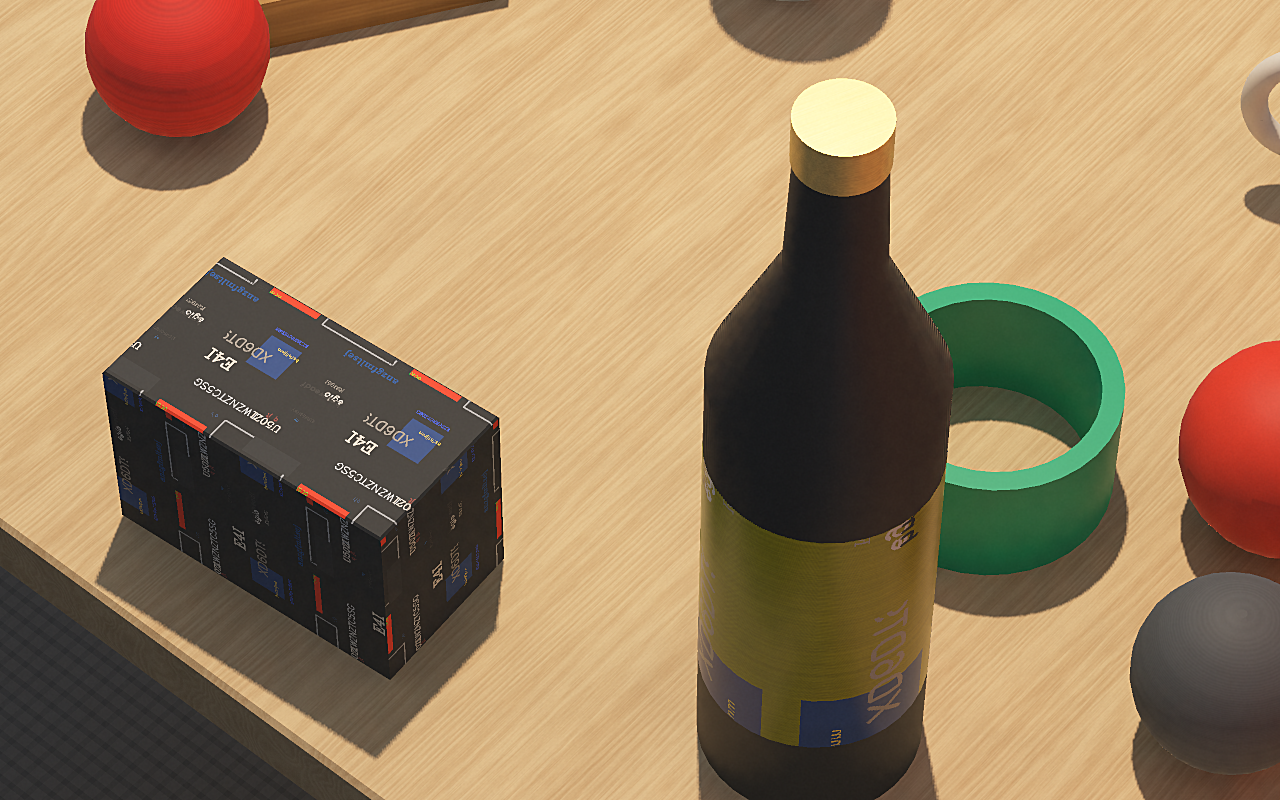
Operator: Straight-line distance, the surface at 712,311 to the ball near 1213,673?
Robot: 26 cm or so.
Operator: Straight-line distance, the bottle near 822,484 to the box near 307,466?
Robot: 21 cm or so.
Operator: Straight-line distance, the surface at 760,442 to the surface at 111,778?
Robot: 95 cm or so.
